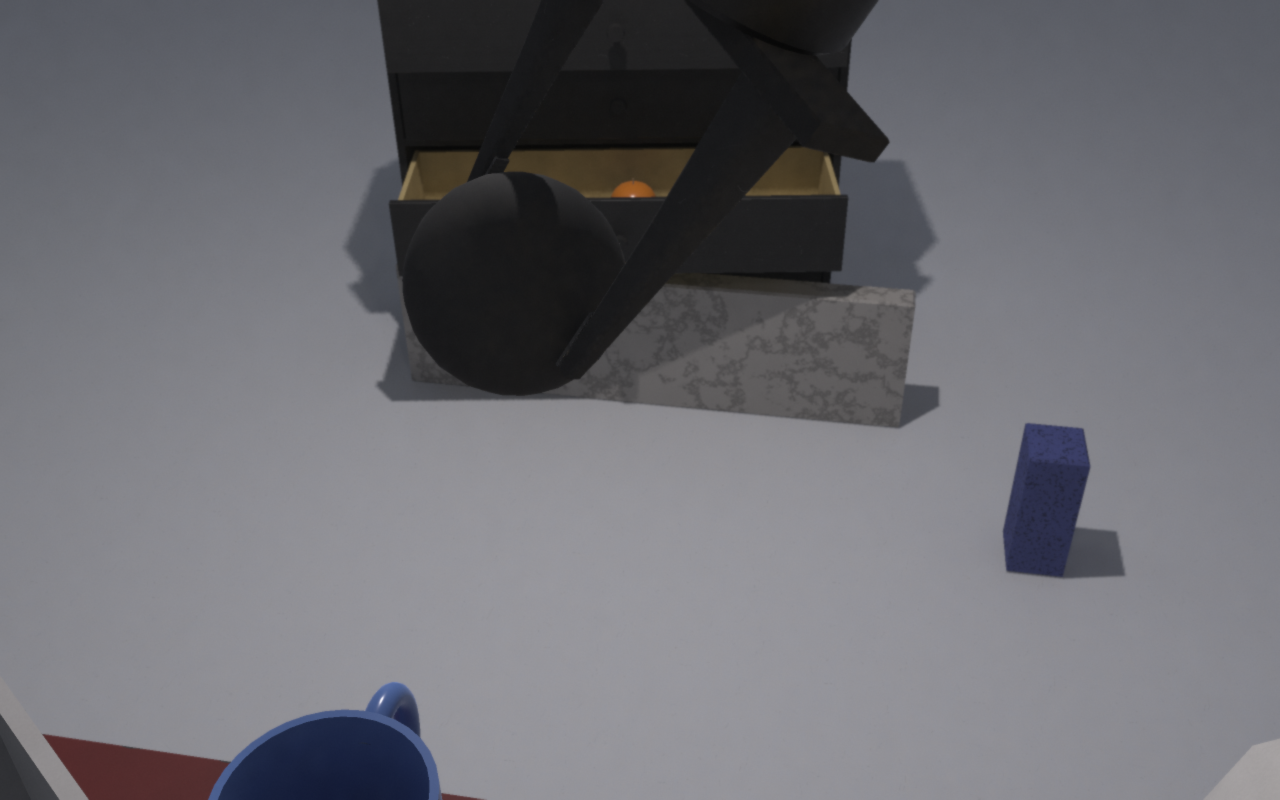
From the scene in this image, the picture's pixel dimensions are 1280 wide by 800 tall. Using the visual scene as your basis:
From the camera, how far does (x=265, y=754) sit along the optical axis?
408 millimetres

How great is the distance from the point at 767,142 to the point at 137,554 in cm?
186.9

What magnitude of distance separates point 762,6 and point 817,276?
6.578 ft

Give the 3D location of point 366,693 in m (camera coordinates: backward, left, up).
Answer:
(-1.678, 0.371, -0.399)

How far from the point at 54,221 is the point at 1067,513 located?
2.301m

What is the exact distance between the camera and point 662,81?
6.572ft

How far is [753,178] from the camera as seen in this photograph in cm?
25.7

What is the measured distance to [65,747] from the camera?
1.689 feet

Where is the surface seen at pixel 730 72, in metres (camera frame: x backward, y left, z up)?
(-1.995, -0.146, 0.529)

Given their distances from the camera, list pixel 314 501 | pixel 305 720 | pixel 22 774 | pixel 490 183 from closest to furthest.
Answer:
pixel 490 183, pixel 22 774, pixel 305 720, pixel 314 501

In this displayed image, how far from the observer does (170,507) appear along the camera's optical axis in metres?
2.002

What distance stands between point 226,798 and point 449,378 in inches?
74.42

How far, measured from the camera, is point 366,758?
42.6cm

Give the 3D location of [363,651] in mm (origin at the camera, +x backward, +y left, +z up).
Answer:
(-1740, 389, -354)

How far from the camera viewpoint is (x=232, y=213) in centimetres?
285.9

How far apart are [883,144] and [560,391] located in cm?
200.5

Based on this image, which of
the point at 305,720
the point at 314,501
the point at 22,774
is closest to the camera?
the point at 22,774

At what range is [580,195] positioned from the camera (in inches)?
12.11

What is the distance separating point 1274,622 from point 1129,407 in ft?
1.732

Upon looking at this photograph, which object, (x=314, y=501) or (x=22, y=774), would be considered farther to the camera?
(x=314, y=501)

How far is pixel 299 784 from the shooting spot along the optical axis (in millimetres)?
426

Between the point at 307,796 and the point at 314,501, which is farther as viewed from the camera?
the point at 314,501
